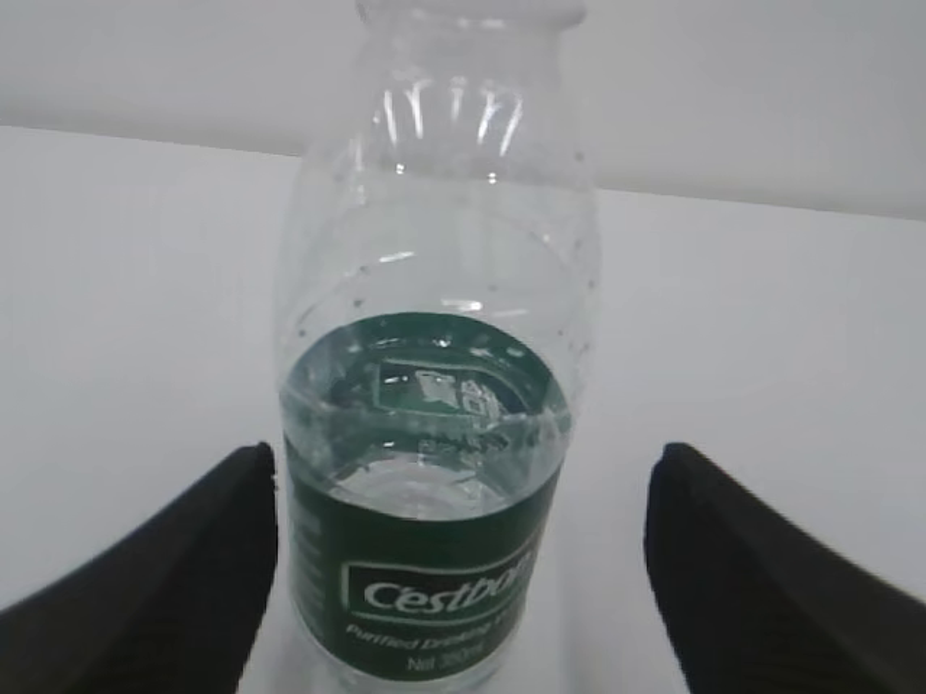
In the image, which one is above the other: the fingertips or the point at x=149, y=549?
In the image, the fingertips are above the point at x=149, y=549.
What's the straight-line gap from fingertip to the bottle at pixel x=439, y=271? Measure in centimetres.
Looks like 21.2 cm.
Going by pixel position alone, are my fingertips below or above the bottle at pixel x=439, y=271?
In the image, the fingertips are below the bottle at pixel x=439, y=271.
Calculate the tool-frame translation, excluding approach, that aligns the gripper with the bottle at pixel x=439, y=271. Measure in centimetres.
You'd move 0.6 cm to the left and 4.1 cm down.
